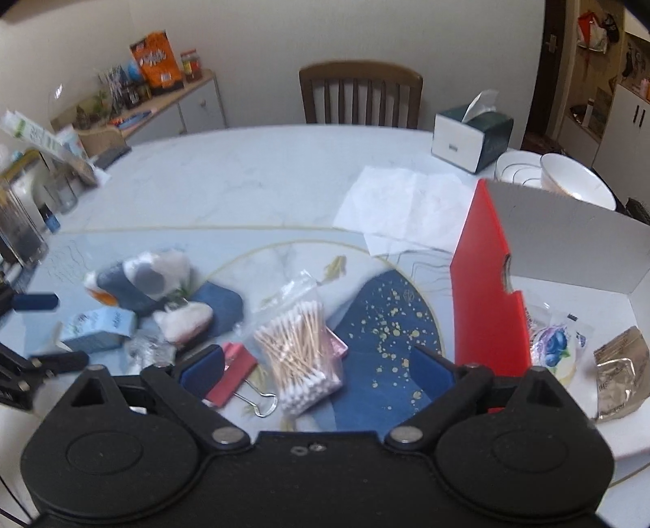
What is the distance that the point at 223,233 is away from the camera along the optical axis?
34.7cm

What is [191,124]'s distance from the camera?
0.904 m

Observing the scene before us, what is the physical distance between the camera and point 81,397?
0.200 ft

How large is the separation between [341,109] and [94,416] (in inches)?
48.06

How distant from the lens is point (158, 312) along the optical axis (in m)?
0.251

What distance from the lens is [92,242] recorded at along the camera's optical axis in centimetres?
37.1

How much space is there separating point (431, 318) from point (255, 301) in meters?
0.162

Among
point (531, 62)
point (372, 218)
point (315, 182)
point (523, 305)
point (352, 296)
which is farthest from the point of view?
point (531, 62)

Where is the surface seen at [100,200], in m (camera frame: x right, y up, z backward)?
(-0.415, 0.147, -0.452)

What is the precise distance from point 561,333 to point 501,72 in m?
1.136

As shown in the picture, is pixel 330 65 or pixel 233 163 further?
pixel 330 65

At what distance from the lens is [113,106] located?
0.758m

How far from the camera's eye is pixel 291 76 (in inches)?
38.34

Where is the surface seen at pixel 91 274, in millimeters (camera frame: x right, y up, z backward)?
(-225, 3, -238)

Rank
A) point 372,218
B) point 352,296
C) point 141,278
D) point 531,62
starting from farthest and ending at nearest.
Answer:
1. point 531,62
2. point 372,218
3. point 352,296
4. point 141,278

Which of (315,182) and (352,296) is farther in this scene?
(315,182)

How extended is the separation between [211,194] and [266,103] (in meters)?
0.891

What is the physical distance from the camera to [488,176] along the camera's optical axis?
1.295 feet

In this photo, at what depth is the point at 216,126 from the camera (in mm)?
1075

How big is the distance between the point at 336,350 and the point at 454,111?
1.342 feet

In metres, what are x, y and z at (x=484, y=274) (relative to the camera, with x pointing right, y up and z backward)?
(0.115, 0.002, -0.188)

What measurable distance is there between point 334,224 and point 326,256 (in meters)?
0.049

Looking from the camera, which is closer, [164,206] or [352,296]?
[352,296]
